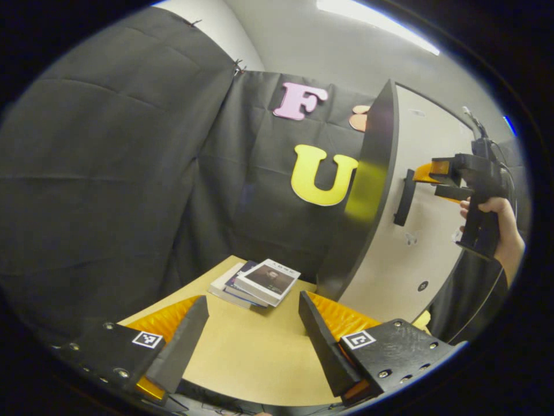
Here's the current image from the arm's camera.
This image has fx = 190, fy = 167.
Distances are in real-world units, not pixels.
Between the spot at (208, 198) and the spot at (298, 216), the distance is 0.50 meters.
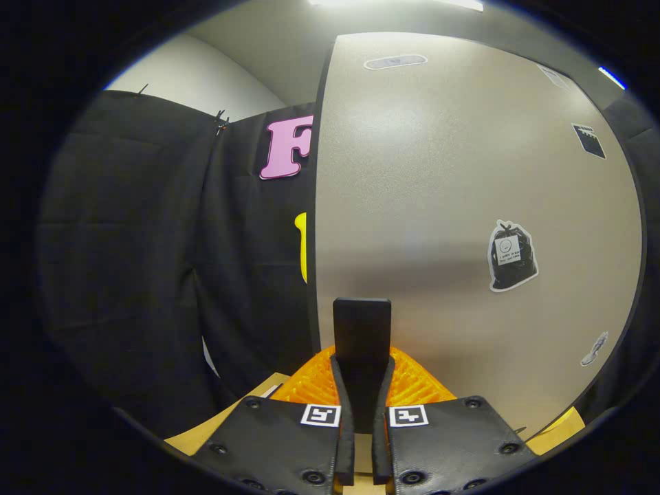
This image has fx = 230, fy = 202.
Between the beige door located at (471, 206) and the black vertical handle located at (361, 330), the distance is 0.12 meters.
